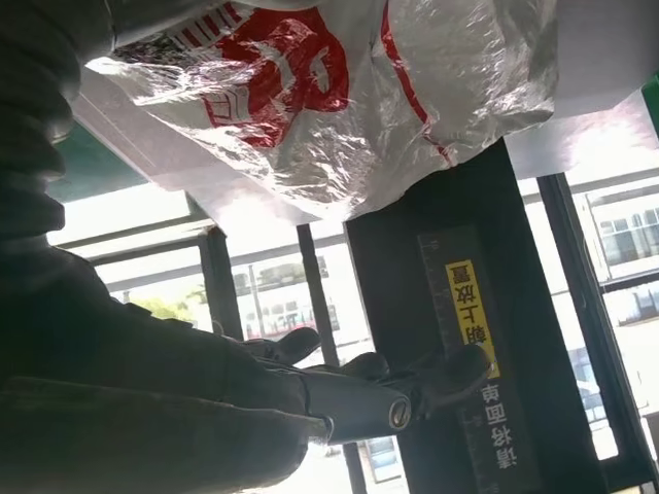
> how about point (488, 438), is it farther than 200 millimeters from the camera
yes
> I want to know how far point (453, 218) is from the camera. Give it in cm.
Roughly 35.2 centimeters from the viewpoint.
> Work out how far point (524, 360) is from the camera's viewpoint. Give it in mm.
331 millimeters.
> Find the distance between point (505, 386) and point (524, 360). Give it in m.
About 0.025 meters apart.
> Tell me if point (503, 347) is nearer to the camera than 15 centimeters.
no
